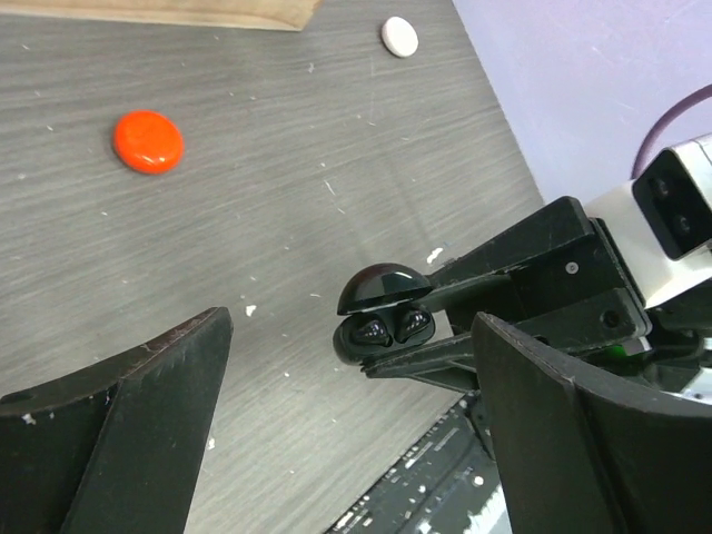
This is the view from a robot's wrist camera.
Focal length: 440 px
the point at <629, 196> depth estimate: 207 mm.
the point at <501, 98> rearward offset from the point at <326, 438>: 330 mm.
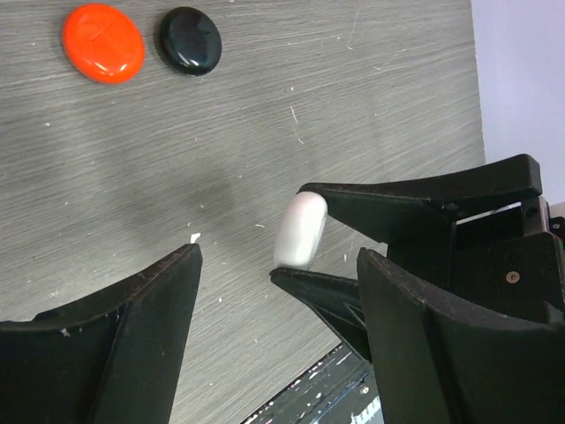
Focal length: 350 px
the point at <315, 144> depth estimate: 359 mm.
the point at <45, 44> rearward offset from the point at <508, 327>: 158 mm.
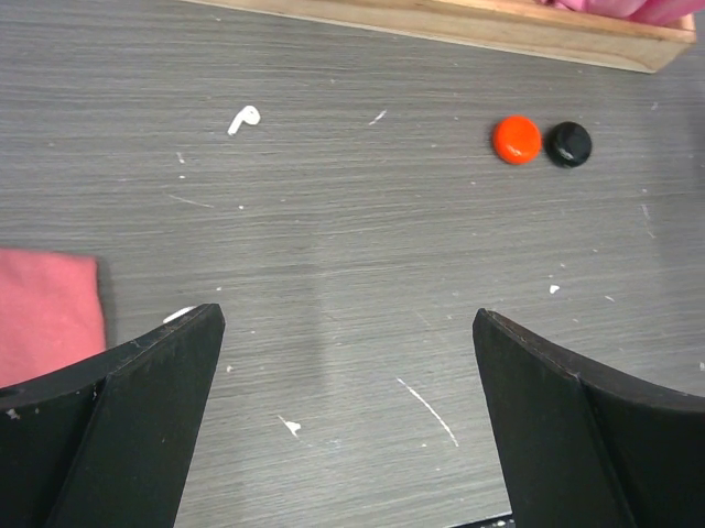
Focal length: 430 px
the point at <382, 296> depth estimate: 384 mm.
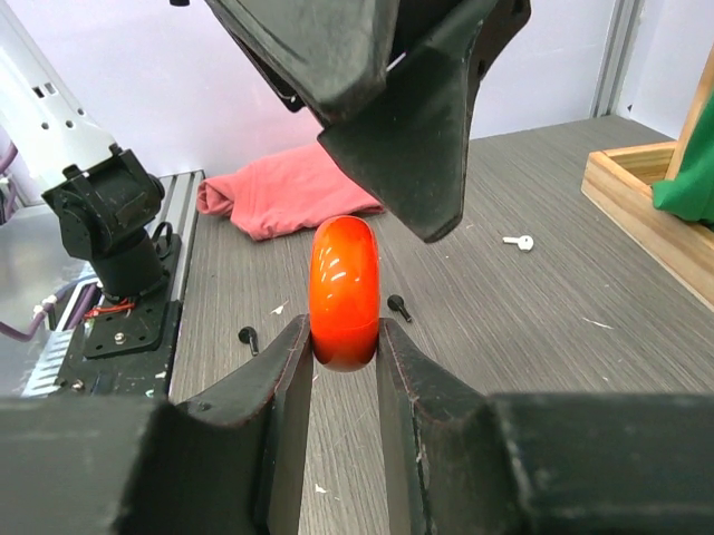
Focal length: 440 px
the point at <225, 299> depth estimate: 459 mm.
